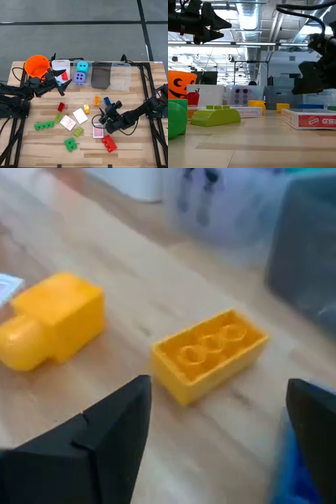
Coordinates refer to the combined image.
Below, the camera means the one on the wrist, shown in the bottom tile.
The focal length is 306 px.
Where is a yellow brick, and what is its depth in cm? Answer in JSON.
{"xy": [210, 353], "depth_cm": 16.6}
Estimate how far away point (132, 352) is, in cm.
18.5
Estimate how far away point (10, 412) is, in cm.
14.6
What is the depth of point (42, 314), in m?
0.155
